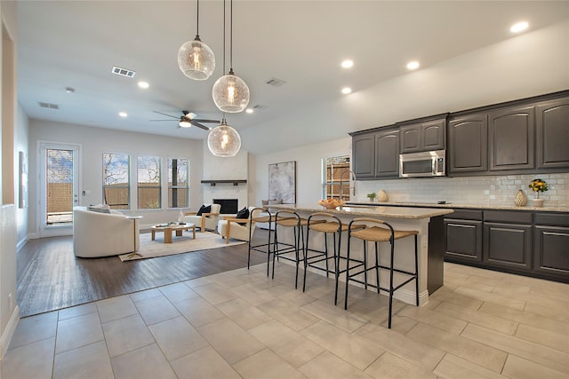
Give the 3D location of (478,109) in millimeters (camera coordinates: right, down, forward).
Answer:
(3058, -1260, 4098)

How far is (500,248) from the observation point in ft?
12.4

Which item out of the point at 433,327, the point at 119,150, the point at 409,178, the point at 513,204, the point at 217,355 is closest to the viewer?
the point at 217,355

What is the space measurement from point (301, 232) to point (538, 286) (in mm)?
3083

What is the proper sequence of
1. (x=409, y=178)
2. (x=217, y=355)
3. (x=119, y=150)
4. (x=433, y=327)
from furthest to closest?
1. (x=119, y=150)
2. (x=409, y=178)
3. (x=433, y=327)
4. (x=217, y=355)

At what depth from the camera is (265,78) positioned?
175 inches

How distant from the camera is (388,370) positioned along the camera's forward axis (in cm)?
178

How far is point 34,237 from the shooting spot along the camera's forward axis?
680 centimetres

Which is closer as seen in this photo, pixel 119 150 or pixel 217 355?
pixel 217 355

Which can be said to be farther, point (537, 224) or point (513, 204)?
point (513, 204)

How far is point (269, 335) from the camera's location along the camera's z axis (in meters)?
2.22

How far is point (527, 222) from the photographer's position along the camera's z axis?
3543 mm

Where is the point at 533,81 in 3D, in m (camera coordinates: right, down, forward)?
(3.38, -1.47, 3.53)

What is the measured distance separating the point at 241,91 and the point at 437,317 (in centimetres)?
297

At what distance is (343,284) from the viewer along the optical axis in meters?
3.39

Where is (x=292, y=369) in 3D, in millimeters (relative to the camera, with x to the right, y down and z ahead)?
(58, 1247, 1798)

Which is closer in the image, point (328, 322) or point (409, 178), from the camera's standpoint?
point (328, 322)

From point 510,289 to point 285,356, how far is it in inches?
119

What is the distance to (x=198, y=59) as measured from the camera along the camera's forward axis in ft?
7.36

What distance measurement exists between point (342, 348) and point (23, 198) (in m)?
6.91

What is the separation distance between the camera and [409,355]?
1.94m

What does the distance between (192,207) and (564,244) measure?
9.46 m

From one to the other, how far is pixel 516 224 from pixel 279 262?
349cm
